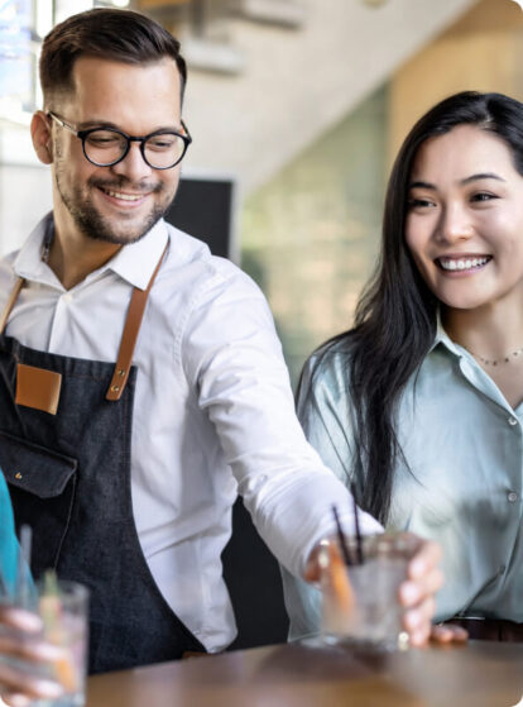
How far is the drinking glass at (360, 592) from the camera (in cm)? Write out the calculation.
Opposite edges: (380, 534), (380, 651)
Physical size ~ 11.6 cm
Size in the image = 651 - 534 = 117 px
Focal length ~ 1090 px
Depth = focal length * physical size / size in the image = 1090 * 11.6 / 117 = 108.1 cm
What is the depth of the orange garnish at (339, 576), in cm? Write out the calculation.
Opposite edges: (330, 542), (348, 611)
Physical size ~ 7.0 cm
Size in the image = sqrt((348 - 330)**2 + (611 - 542)**2) = 71 px
Depth = focal length * physical size / size in the image = 1090 * 7.0 / 71 = 107.5 cm
